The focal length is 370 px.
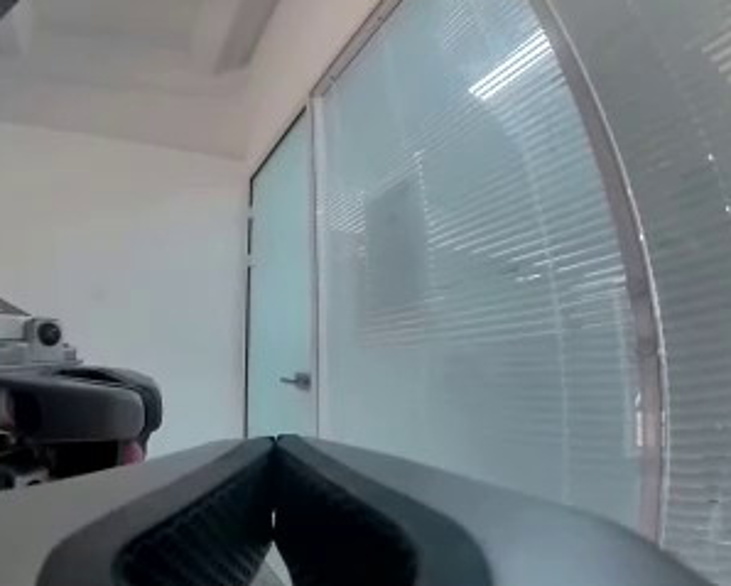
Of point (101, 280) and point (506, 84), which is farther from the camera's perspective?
point (101, 280)

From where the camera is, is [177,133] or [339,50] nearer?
[339,50]

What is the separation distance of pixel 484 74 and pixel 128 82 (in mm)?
2283

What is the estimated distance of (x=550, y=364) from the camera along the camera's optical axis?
67.7cm

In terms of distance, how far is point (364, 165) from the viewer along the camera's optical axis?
1.18 m

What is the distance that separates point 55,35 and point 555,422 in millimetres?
3239

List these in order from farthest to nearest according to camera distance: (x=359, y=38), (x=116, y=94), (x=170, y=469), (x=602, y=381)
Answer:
(x=116, y=94)
(x=359, y=38)
(x=602, y=381)
(x=170, y=469)

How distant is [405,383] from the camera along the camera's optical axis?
97.5cm

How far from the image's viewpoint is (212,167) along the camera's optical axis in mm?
2065

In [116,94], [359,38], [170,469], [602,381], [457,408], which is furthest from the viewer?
[116,94]

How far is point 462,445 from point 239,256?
64.57 inches

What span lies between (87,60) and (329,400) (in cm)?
261.3

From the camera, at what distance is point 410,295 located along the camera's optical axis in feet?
3.24

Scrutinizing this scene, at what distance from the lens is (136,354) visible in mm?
1674

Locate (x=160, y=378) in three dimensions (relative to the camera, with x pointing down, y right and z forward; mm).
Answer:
(470, -1041, 1715)

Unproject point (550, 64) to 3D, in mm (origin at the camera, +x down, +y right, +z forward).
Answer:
(-440, 390, 652)

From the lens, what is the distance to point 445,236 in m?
0.91

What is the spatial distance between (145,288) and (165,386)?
54.0 cm

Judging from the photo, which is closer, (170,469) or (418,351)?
(170,469)

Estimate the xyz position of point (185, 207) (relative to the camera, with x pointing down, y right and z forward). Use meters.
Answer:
(-0.497, -1.037, 1.938)

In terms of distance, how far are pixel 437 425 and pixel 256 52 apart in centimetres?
260.1

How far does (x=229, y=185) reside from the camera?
2.10m

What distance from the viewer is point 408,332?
986 millimetres
